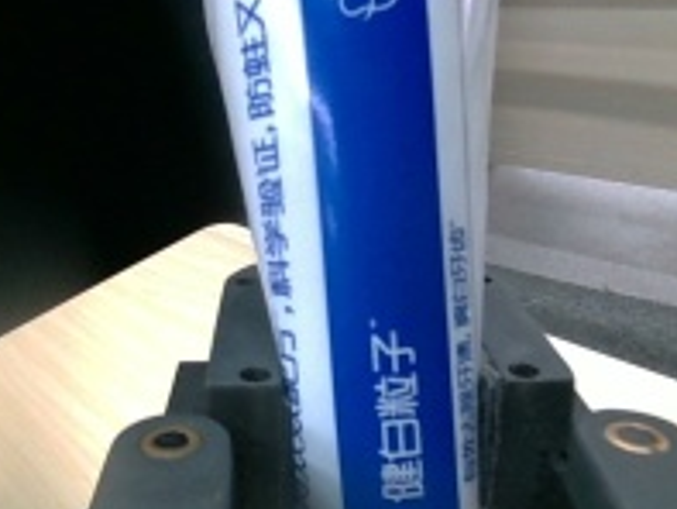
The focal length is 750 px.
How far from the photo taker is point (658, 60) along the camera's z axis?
136.4cm

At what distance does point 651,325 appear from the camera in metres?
1.548

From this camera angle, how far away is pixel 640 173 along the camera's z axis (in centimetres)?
150.0

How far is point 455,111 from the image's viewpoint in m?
0.071

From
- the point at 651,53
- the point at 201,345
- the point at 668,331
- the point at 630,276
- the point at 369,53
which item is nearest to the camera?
the point at 369,53

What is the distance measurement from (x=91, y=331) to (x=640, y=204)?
133.0cm

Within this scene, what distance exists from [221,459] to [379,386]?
0.056 ft

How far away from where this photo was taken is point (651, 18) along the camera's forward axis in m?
1.337

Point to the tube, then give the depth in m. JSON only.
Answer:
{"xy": [372, 263], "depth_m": 0.072}

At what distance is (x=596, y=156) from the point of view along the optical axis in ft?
5.068

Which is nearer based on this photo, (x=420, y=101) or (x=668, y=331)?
(x=420, y=101)

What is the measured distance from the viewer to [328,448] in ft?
0.251

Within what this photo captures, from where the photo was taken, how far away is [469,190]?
7.4 cm

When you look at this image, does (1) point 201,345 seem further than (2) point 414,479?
Yes

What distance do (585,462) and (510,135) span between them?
5.438 ft

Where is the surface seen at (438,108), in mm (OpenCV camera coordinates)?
(9, -13, 70)

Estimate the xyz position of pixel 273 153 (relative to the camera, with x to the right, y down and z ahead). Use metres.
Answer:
(-0.006, -0.010, 0.073)

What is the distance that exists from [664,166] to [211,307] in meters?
1.166
